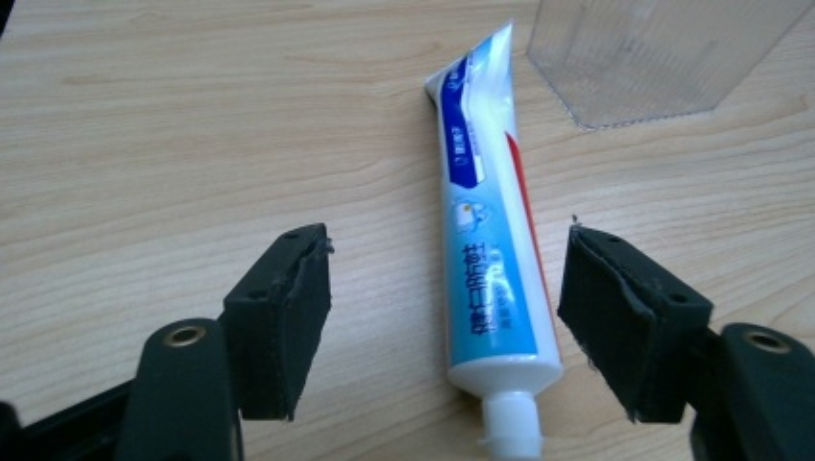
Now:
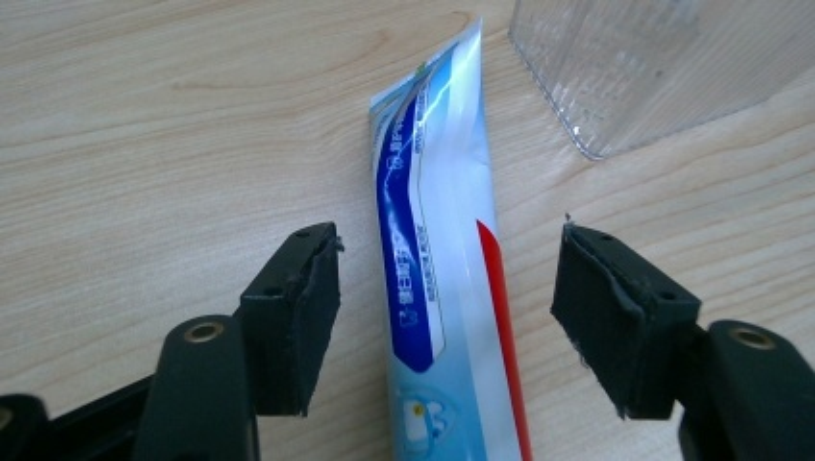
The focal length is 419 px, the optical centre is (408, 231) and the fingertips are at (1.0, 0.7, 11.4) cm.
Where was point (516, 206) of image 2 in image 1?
[530, 150]
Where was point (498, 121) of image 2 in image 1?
[517, 101]
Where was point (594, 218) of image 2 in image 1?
[586, 163]
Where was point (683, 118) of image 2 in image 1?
[650, 111]
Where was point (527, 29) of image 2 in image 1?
[538, 51]
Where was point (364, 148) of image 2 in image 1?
[421, 106]
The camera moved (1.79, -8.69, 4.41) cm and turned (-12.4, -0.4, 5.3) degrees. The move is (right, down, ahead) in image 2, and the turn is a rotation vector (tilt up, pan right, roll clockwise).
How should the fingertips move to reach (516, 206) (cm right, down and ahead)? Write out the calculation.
In image 1: (530, 150)
Lens distortion: small
Corrected for the turn = (530, 150) rotated by (12.4, 0.4, -5.3) degrees = (529, 38)
Shift in y = 38 - 206 = -168 px
Pixels from centre = 38 - 231 = -193 px
Depth = (focal length · move down - pixels from centre · move ahead) / shift = (419 · (-8.69) - (-193) · 4.41) / (-168) = (-3641.11 - (-851.13)) / (-168) = -2789.98 / (-168) = 16.6 cm
Right of the camera = (x - centre x) · depth / focal length = (516 - 408) · 16.6 / 419 = 4.3 cm
Down from the camera = (y - centre y) · depth / focal length = (206 - 231) · 16.6 / 419 = -1.0 cm
Offset = (right, down, depth) - fingertips = (4.3, -1.0, 16.6) - (1.0, 0.7, 11.4) = (3.3, -1.7, 5.2) cm
Between the fingers? no
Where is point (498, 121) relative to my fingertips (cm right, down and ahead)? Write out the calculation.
In image 1: (517, 101)
Lens distortion: small
Corrected for the turn = (517, 101) rotated by (12.4, 0.4, -5.3) degrees = (513, -19)
Shift in y = -19 - 121 = -140 px
Pixels from centre = -19 - 231 = -250 px
Depth = (focal length · move down - pixels from centre · move ahead) / shift = (419 · (-8.69) - (-250) · 4.41) / (-140) = (-3641.11 - (-1102.5)) / (-140) = -2538.61 / (-140) = 18.1 cm
Right of the camera = (x - centre x) · depth / focal length = (498 - 408) · 18.1 / 419 = 3.9 cm
Down from the camera = (y - centre y) · depth / focal length = (121 - 231) · 18.1 / 419 = -4.8 cm
Offset = (right, down, depth) - fingertips = (3.9, -4.8, 18.1) - (1.0, 0.7, 11.4) = (2.9, -5.5, 6.7) cm
Between the fingers? no
